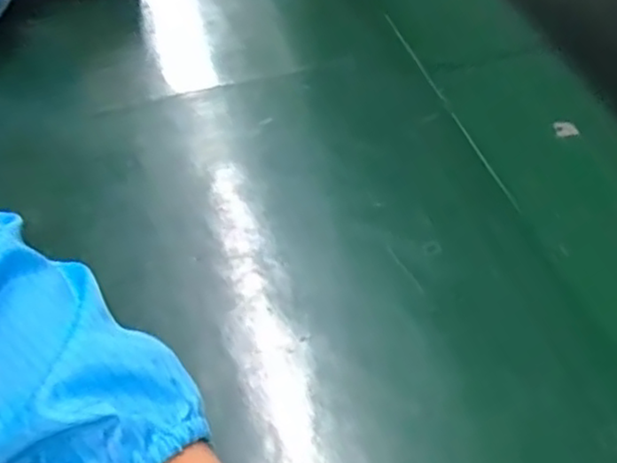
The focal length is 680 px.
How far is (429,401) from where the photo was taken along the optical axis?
364 mm

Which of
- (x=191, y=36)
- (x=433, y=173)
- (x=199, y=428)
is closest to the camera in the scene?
(x=199, y=428)

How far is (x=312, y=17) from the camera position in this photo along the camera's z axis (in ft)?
2.054

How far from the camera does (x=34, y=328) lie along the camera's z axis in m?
0.337

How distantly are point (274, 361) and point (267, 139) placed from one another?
0.188m

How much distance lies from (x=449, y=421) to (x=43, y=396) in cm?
19.3

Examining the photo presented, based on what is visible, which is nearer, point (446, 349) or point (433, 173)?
point (446, 349)

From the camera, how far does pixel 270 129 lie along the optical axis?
521mm

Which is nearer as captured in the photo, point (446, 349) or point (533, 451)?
point (533, 451)

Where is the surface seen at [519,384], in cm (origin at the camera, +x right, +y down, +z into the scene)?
(11.6, 8.4, 37.1)

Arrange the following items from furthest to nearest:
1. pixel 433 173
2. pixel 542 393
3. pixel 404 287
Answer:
pixel 433 173, pixel 404 287, pixel 542 393

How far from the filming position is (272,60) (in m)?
0.585

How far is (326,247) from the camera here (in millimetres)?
439

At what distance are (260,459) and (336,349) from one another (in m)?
0.073

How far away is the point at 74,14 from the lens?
66.1cm

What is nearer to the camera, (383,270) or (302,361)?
(302,361)

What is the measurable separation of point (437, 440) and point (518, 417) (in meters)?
0.046

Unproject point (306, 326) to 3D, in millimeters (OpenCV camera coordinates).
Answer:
(0, 55, 402)

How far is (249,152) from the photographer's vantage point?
498 mm

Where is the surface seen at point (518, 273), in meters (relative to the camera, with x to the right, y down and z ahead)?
(0.133, 0.027, 0.424)

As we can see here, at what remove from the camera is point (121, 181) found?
49.8cm

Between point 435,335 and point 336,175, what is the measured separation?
144 millimetres

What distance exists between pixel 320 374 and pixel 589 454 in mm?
145
